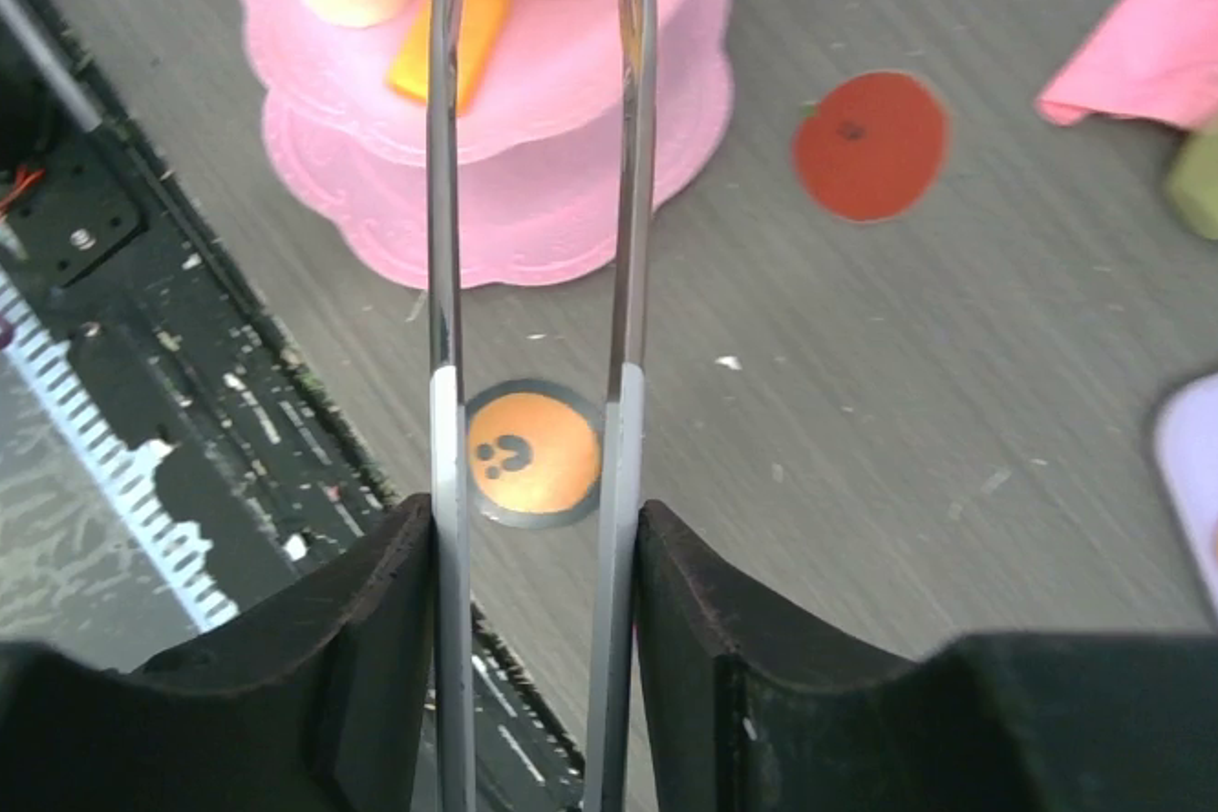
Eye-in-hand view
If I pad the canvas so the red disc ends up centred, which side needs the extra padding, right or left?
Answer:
right
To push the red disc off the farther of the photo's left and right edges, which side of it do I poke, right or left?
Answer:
right
